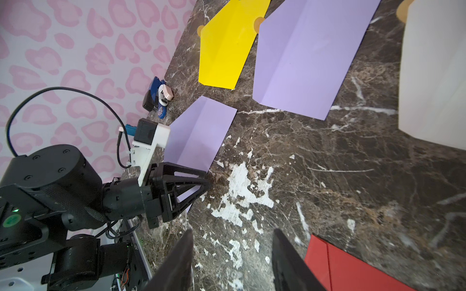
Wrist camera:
Input: In end-effector terms, how much left/right and up/down until the tool tip points at the lavender envelope at pixel column 311, row 33?
a) 127 mm left and 122 mm up
b) 127 mm right and 122 mm down
c) 127 mm left and 122 mm down
d) 127 mm right and 122 mm up
Output: d) 127 mm right and 122 mm up
Input: How far ahead along the tool axis is the lavender envelope at pixel column 311, row 33 from the TCP?
a) 127 mm
b) 953 mm
c) 249 mm
d) 487 mm
Output: c) 249 mm
